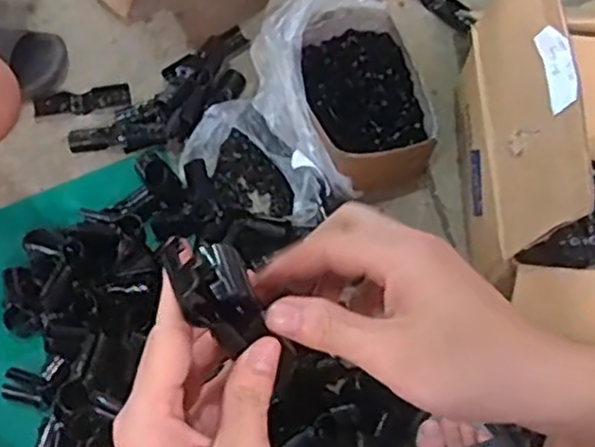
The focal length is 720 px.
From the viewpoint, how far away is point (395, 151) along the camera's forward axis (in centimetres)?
86.8

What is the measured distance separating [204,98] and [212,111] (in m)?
0.036

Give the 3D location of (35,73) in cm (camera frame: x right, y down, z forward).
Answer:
(-35.2, -20.1, 96.4)

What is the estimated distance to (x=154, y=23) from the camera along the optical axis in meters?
1.016

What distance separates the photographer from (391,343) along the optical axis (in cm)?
32.1

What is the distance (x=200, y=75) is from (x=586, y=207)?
52.5cm

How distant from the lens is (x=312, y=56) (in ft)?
3.113

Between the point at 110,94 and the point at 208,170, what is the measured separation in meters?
0.179

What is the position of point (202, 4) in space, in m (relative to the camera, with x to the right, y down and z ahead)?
(-0.136, -0.314, 1.035)

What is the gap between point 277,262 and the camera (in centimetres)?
35.9

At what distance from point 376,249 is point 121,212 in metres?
0.602

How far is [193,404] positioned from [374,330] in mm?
108

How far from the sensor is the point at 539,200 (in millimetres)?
722

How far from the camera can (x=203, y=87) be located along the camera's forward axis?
0.948 metres

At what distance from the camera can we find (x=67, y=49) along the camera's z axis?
101.6 cm

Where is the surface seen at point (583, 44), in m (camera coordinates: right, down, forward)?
(0.354, -0.221, 0.897)

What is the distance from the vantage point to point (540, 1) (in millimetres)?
753
